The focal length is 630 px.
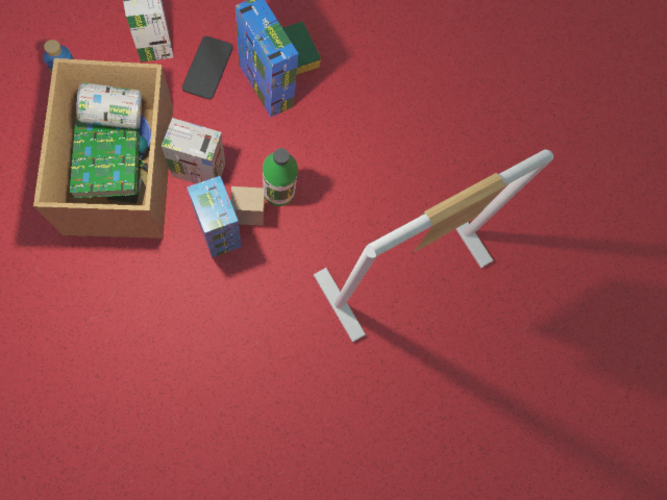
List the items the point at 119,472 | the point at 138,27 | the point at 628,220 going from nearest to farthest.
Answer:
the point at 119,472 < the point at 138,27 < the point at 628,220

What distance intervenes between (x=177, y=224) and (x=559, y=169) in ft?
2.83

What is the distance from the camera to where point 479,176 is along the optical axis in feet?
4.64

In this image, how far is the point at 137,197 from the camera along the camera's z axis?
1.26 meters

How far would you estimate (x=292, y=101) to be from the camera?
4.532 ft

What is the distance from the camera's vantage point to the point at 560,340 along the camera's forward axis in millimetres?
1326

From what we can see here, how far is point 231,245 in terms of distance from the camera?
1.27 metres

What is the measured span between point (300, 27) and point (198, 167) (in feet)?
1.43

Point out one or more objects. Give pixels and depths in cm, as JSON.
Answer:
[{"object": "sponge", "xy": [303, 47], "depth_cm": 141.4}, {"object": "box", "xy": [215, 216], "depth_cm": 114.1}, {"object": "phone", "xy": [207, 68], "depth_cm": 140.5}]

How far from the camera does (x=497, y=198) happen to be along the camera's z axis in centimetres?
116.0

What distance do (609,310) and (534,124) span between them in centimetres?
45.8

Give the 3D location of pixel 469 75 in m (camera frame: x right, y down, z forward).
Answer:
(0.322, -0.413, 1.484)

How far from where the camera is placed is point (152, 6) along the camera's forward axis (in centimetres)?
125.7

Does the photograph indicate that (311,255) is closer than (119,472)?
No

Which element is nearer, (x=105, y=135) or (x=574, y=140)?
(x=105, y=135)

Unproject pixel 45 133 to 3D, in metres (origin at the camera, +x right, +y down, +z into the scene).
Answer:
(-0.529, -0.213, 1.150)

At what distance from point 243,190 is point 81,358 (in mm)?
451

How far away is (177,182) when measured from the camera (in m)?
1.33
